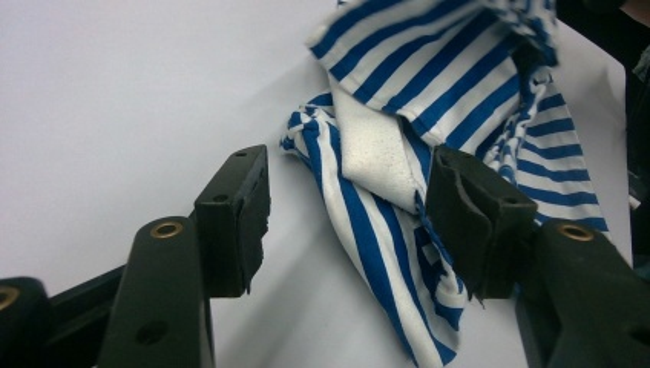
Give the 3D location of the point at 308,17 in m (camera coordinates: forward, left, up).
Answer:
(0.245, 0.012, 0.123)

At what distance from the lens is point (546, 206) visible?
21.5 centimetres

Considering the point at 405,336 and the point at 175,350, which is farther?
the point at 405,336

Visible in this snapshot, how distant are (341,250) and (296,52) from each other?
0.14 metres

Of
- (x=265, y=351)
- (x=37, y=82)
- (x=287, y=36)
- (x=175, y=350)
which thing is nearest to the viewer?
(x=175, y=350)

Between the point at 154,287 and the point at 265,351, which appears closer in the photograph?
the point at 154,287

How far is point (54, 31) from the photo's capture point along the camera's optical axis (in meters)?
0.17

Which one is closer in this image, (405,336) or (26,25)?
(405,336)

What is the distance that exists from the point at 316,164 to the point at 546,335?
0.11m

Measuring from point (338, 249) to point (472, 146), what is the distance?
94 millimetres

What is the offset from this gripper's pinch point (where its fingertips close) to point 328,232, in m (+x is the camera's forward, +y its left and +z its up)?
(0.048, 0.003, -0.027)

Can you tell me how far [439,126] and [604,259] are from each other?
0.12 meters

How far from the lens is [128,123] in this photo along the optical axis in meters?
0.15

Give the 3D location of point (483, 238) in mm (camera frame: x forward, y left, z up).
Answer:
(73, -35, -12)

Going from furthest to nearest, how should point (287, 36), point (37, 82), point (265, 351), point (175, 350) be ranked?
point (287, 36), point (37, 82), point (265, 351), point (175, 350)

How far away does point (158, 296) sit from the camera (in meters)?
0.06

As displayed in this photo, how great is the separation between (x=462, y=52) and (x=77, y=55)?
197 millimetres

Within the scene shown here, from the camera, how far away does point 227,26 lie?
8.34 inches

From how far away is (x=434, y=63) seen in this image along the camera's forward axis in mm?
176

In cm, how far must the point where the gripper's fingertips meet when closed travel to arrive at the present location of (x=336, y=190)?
3.9

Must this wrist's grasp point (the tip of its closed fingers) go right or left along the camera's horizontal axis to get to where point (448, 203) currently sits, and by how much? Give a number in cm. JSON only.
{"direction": "right", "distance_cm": 2.8}

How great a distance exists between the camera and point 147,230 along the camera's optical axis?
0.07 meters

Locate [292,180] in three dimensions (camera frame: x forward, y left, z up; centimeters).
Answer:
(16.5, 1.6, 0.2)

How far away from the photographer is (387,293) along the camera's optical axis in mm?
134

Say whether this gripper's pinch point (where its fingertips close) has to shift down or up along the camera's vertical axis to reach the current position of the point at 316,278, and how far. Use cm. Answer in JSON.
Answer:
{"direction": "down", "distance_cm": 4.5}

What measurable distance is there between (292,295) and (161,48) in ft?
0.50

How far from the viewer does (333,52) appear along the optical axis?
17.7cm
